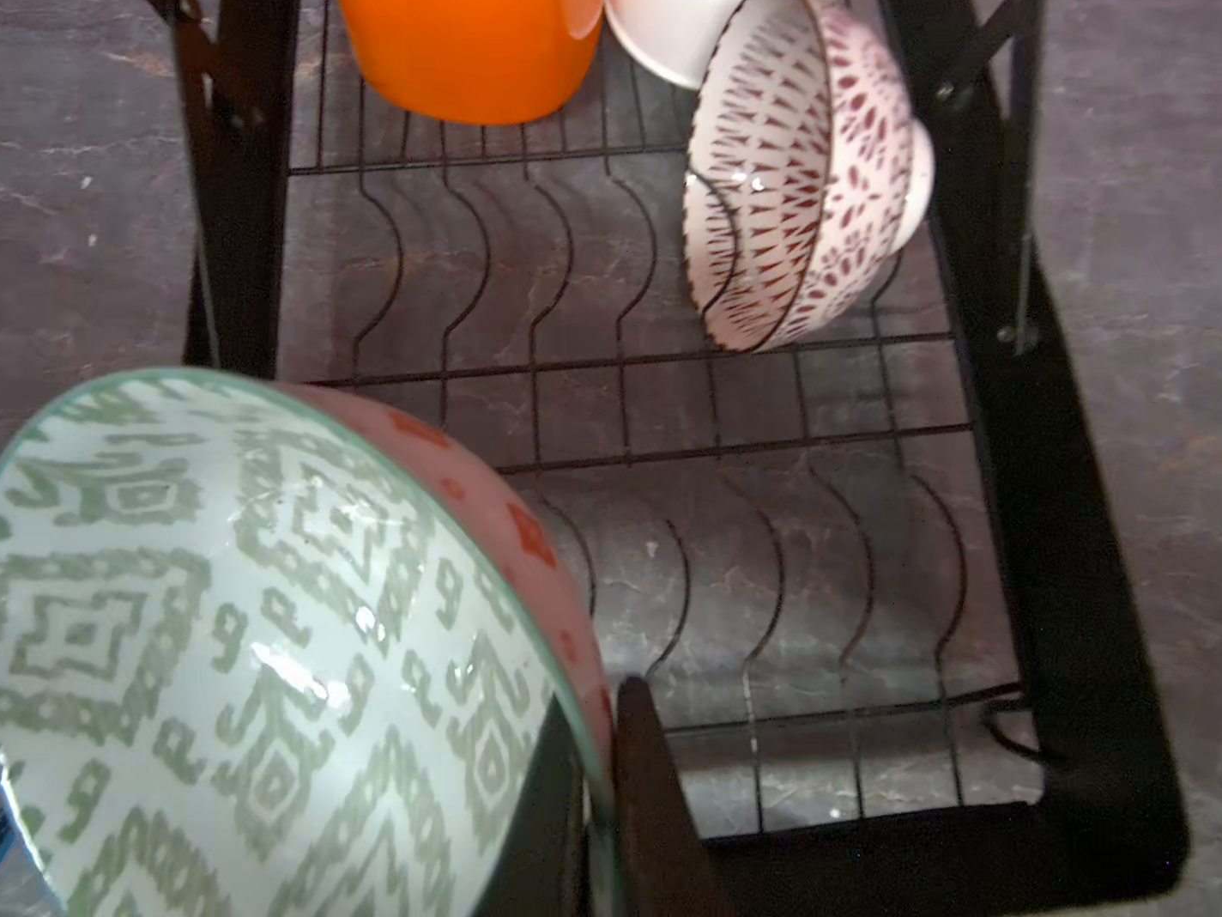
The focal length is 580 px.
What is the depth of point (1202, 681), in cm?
23.2
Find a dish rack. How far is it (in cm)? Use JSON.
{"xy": [790, 507], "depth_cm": 24.4}
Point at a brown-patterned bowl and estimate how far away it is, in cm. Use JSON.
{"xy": [842, 128], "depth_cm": 15.1}
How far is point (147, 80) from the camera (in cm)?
28.7
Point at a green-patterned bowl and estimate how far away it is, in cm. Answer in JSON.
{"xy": [269, 683], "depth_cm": 13.3}
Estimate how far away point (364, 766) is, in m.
0.132
